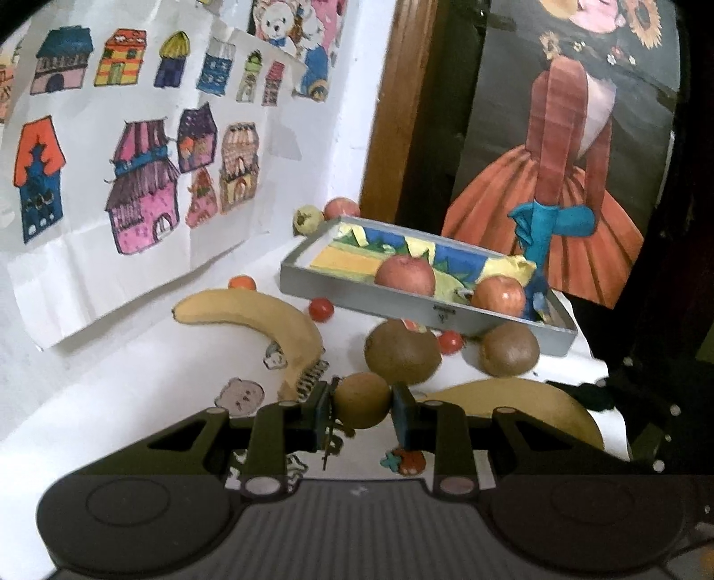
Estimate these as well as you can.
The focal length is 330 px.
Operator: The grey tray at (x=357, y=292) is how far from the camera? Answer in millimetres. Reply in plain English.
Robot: The grey tray at (x=357, y=292) sits 353 mm from the camera.
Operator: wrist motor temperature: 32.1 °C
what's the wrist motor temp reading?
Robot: The wrist motor temperature is 32.1 °C.
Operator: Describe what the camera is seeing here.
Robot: A black gripper holds a small round brown object over a white surface with bananas and other fruit-like items, a grey tray behind them, house drawings on the left and a painting of a figure in an orange dress at the back.
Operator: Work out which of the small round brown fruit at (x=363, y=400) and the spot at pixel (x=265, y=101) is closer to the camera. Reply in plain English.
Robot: Of the two, the small round brown fruit at (x=363, y=400) and the spot at pixel (x=265, y=101), the one nearest the camera is the small round brown fruit at (x=363, y=400).
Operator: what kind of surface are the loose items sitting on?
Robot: They're on a white surface with some cartoon prints on it.
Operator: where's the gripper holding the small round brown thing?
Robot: It's between the two black gripper fingers.
